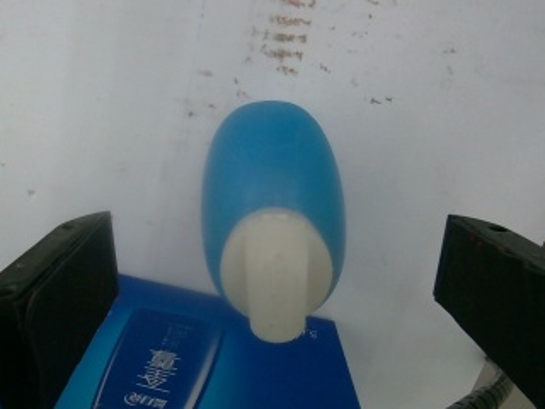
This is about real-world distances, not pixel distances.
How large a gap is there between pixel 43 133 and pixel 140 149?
80 mm

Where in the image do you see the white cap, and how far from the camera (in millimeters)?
(278,278), 101 millimeters

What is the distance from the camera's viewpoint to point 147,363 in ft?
0.702

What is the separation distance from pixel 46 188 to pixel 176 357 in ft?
0.585

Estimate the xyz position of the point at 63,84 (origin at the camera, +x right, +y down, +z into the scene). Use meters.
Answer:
(-0.161, -0.093, 0.270)

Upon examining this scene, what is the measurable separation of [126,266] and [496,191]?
30.5 centimetres

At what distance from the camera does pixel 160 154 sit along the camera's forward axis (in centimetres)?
28.5

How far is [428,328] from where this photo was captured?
0.331m

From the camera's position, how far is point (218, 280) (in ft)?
0.373

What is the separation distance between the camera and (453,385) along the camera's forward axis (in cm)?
34.6

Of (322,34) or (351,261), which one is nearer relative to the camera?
(322,34)

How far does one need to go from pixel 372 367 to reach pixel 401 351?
2.9 cm

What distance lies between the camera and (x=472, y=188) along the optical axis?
301 millimetres

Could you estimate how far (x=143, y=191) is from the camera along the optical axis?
29.2 cm

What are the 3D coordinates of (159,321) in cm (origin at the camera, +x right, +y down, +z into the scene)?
(-8.1, 8.3, 25.7)

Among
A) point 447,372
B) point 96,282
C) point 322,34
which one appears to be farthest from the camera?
point 447,372

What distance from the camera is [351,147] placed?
29.0 cm

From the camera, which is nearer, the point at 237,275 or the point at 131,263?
the point at 237,275
